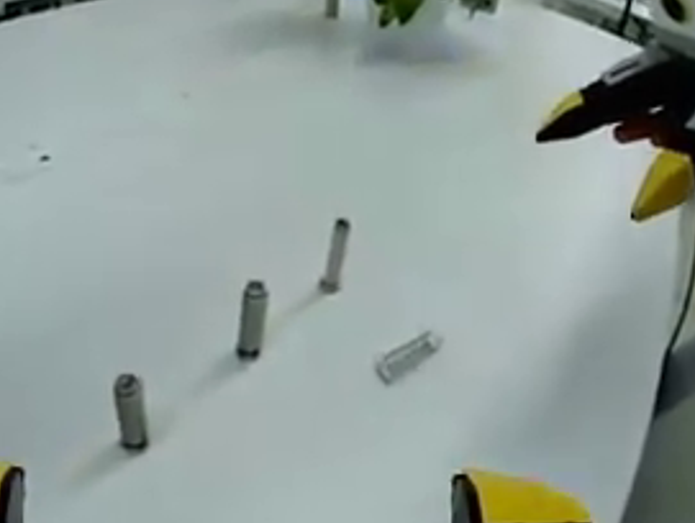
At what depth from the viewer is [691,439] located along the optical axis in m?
0.342

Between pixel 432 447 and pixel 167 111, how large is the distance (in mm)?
481

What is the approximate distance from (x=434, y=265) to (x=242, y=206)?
0.569 ft

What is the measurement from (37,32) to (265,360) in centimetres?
83.7

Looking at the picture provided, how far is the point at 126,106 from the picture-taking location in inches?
23.30

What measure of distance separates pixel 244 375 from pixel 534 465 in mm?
191

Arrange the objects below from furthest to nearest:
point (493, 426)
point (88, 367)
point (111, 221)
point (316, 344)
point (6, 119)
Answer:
1. point (6, 119)
2. point (111, 221)
3. point (316, 344)
4. point (493, 426)
5. point (88, 367)

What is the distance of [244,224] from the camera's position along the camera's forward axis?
446 mm

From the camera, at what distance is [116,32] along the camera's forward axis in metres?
0.823

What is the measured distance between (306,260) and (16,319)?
0.222 metres

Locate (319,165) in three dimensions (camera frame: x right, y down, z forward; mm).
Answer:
(-28, -97, 545)

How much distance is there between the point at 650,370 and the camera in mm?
388

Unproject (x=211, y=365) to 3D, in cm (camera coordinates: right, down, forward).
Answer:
(-8.3, 6.6, 32.6)

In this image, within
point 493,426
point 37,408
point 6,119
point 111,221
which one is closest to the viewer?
point 37,408

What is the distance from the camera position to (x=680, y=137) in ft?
0.923

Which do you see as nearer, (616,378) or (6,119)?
(616,378)

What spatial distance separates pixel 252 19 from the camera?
97.1cm

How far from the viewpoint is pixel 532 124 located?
74.6cm

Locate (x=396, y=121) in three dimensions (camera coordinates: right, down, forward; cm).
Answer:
(6.4, -17.3, 66.1)

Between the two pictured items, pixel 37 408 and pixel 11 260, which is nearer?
pixel 37 408

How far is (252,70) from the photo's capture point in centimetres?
73.8

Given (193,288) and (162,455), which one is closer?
(162,455)

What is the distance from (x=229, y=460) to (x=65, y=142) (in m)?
0.401
